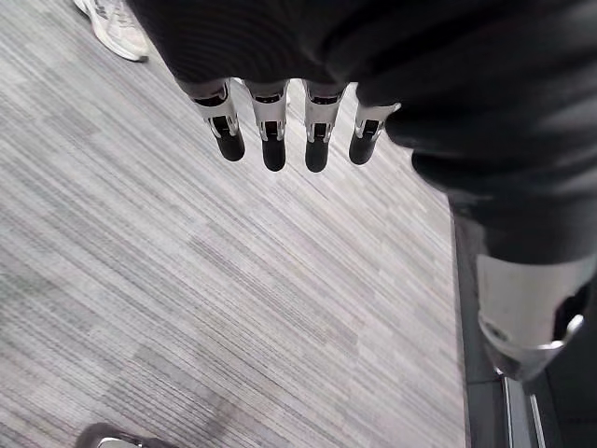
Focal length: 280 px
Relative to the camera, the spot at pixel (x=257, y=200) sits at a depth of 784mm.
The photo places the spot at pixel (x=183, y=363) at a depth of 504mm.
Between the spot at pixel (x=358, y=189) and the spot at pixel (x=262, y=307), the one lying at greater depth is the spot at pixel (x=358, y=189).
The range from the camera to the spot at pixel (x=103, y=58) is 702mm.
